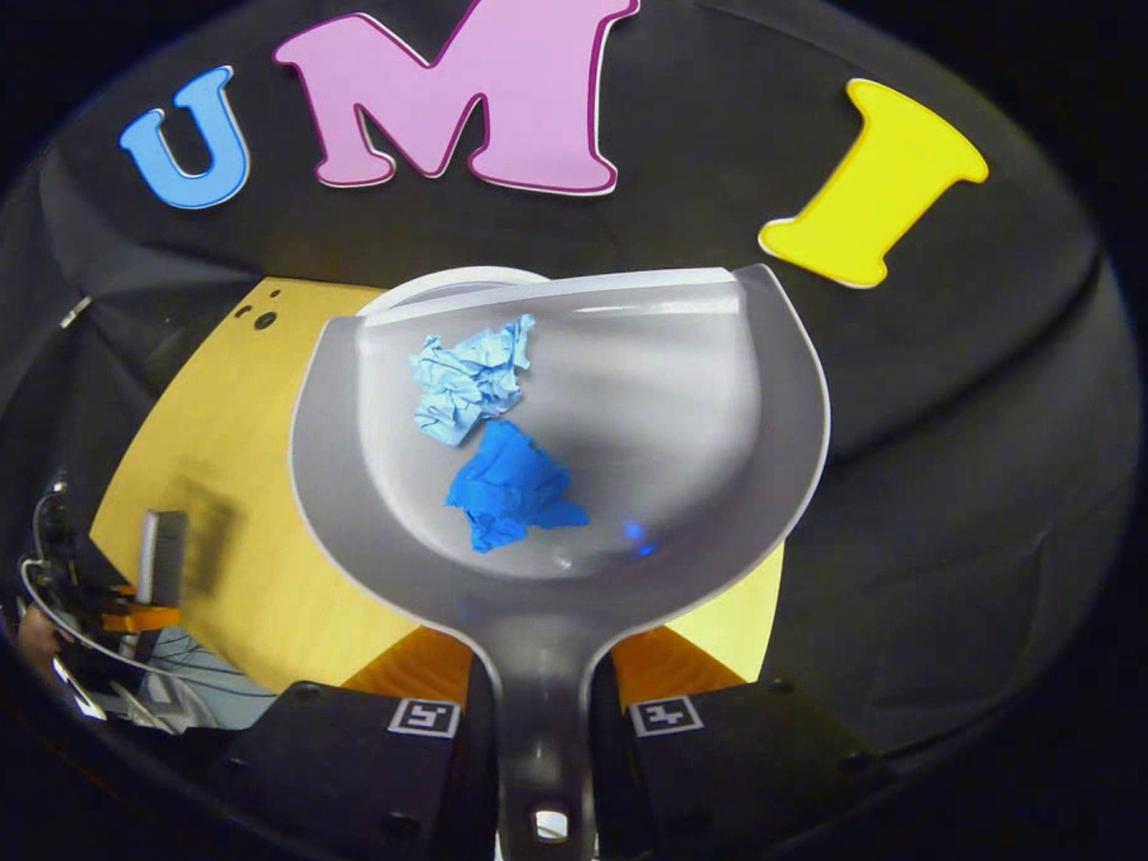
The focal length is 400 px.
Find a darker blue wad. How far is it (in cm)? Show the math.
Position in the image: (513, 487)
Endpoints: (457, 508), (558, 464)
Size in pixels = sqrt((558 - 457)**2 + (508 - 464)**2) = 110 px
Real size ~ 4.6 cm
Depth = focal length * real size / size in pixels = 400 * 4.6 / 110 = 16.7 cm
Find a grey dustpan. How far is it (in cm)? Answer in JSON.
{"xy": [683, 414], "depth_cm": 15.7}
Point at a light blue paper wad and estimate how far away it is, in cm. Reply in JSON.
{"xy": [471, 376], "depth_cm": 17.0}
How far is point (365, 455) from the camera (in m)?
0.169
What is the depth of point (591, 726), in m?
0.067
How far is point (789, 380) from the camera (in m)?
0.134
